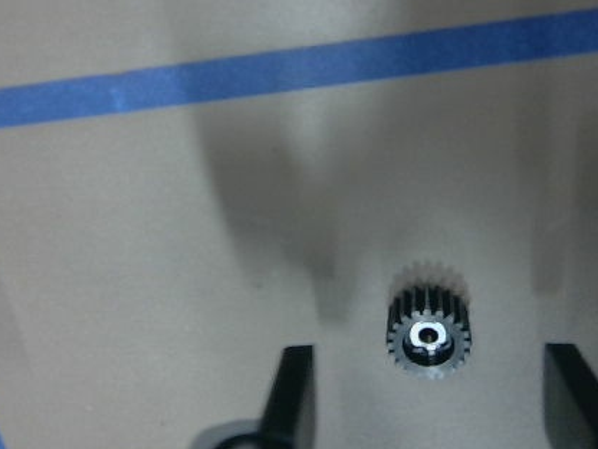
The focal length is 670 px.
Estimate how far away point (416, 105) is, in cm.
15.8
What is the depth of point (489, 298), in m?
0.17
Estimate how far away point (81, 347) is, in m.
0.19
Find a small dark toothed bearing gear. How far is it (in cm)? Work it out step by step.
Location: (427, 336)
Edge pixels: (429, 285), (429, 377)
Size in pixels = 377 − 285 = 92 px
Actual size ≈ 2.3 cm
Distance from the camera = focal length × actual size ÷ size in pixels = 670 × 2.3 ÷ 92 = 16.7 cm
